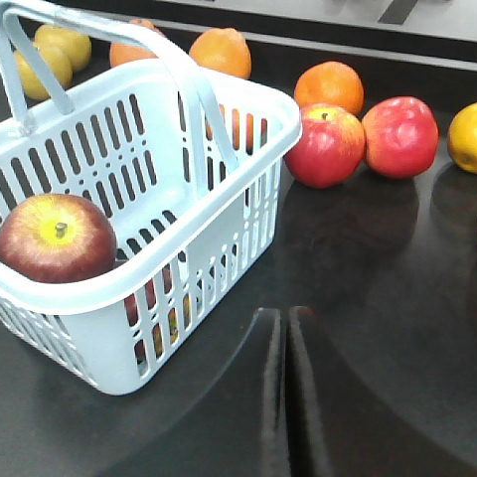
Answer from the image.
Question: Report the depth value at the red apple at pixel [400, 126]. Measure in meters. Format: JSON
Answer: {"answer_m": 0.519}

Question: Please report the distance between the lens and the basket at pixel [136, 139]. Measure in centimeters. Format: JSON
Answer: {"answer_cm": 48.2}

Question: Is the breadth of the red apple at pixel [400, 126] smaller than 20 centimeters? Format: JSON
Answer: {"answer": true}

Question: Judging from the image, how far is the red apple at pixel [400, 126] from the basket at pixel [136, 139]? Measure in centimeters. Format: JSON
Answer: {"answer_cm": 27.1}

